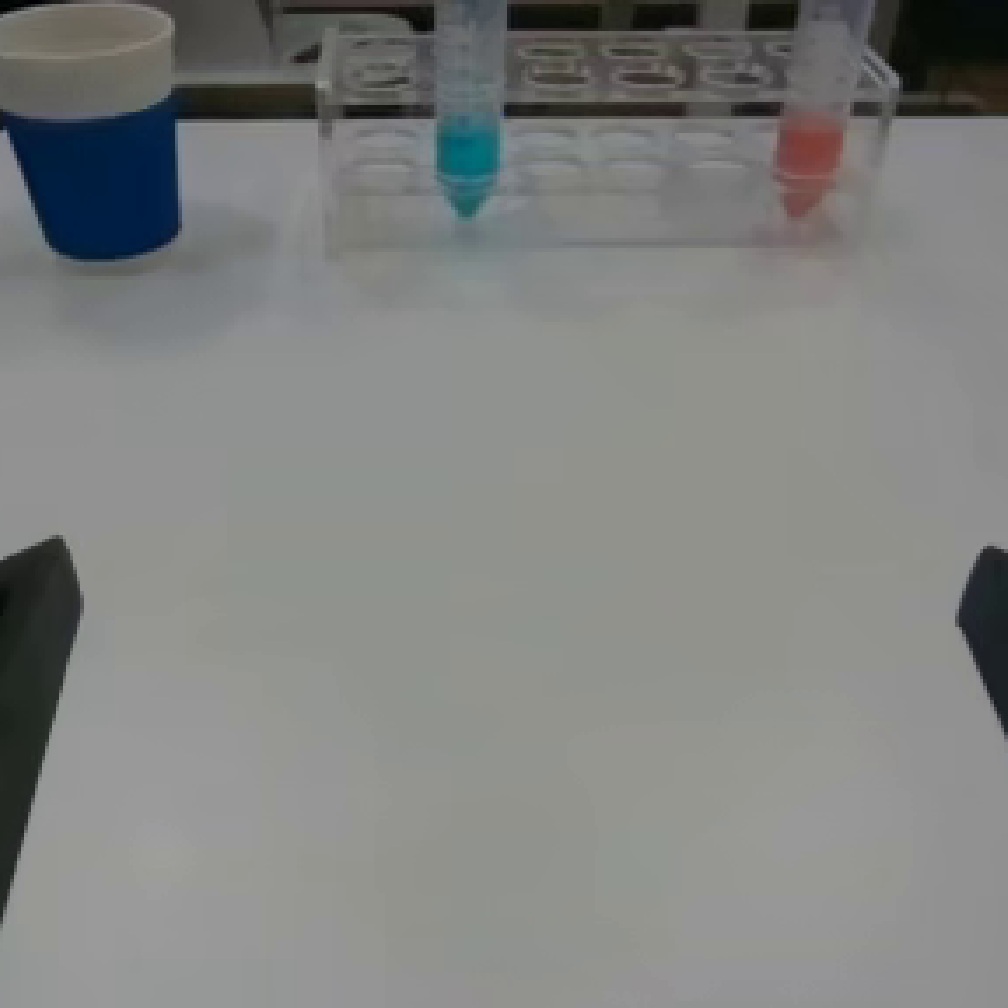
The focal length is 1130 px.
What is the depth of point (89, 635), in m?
0.322
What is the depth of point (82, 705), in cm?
30.3
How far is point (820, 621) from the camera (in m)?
0.327
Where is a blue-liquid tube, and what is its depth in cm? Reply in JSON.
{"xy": [470, 124], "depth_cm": 47.0}
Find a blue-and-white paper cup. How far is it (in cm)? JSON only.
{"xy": [96, 194], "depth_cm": 45.5}
